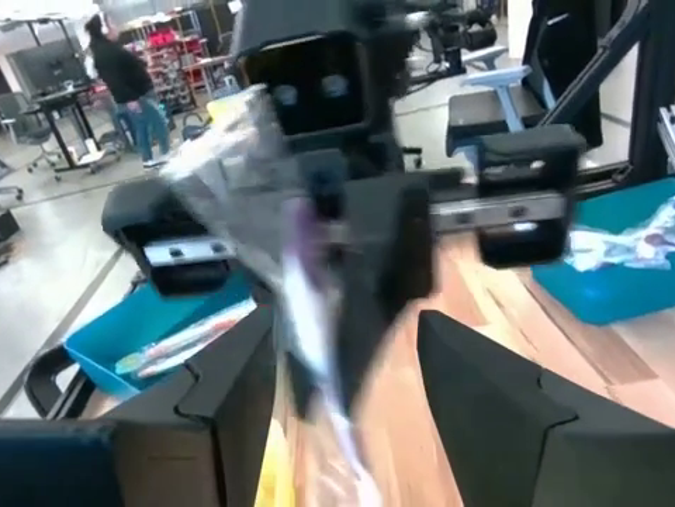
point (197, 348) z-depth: 516 mm
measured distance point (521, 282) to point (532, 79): 1659 mm
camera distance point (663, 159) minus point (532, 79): -1286 mm
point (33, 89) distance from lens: 4825 mm
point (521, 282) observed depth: 529 mm
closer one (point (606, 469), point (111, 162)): point (606, 469)
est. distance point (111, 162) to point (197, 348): 5836 mm
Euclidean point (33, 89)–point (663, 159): 5932 mm
